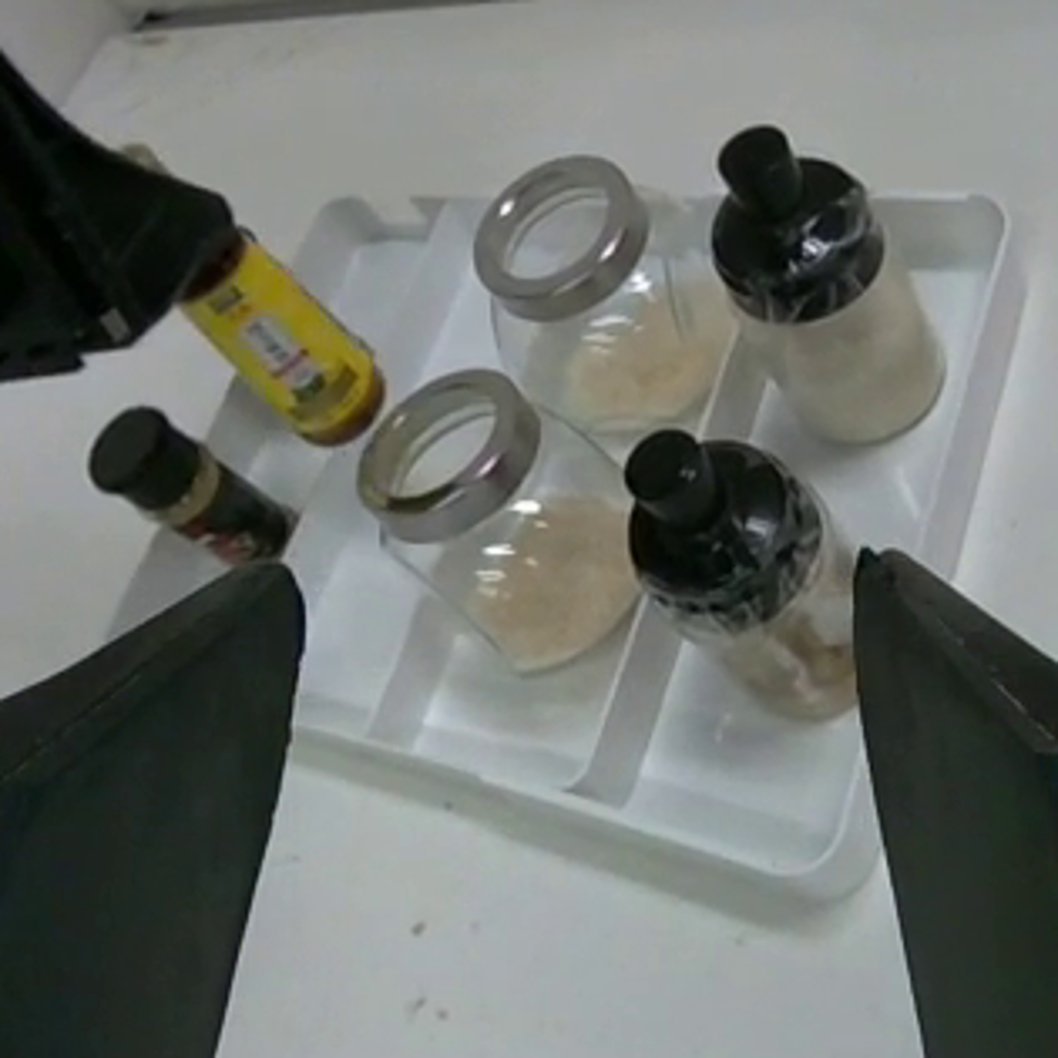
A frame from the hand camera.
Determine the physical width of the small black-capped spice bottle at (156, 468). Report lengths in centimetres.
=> 3.4 centimetres
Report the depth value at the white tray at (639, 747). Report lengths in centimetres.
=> 49.6 centimetres
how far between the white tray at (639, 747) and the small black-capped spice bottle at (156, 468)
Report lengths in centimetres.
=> 22.7 centimetres
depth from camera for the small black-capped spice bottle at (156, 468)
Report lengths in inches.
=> 21.4 inches
